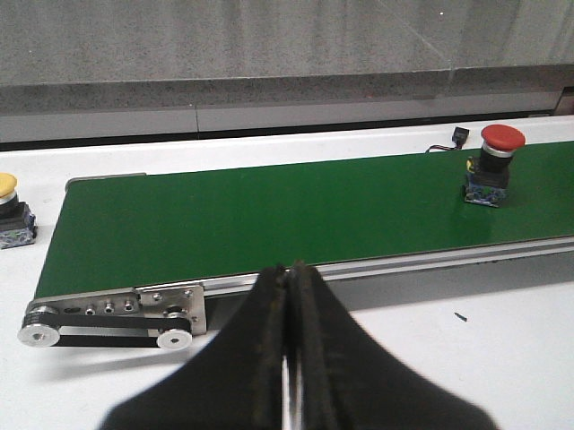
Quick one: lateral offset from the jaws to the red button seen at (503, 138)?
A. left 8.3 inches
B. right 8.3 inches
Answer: B
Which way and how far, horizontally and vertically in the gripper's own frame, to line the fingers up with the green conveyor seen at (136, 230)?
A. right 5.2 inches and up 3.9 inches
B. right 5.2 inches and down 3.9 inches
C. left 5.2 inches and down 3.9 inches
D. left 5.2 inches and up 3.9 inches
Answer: C
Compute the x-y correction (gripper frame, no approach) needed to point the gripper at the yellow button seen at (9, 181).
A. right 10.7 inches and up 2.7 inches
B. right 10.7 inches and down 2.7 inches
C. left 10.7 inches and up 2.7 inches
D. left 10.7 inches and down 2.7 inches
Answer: D
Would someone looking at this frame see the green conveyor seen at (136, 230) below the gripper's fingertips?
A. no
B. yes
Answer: A
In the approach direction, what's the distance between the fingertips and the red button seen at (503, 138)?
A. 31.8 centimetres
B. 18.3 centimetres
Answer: A
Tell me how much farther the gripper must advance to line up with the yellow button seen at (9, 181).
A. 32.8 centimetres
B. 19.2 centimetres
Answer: A
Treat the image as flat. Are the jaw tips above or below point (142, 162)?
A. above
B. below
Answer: B
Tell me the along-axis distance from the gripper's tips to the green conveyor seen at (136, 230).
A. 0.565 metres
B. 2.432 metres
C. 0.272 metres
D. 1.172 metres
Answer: C
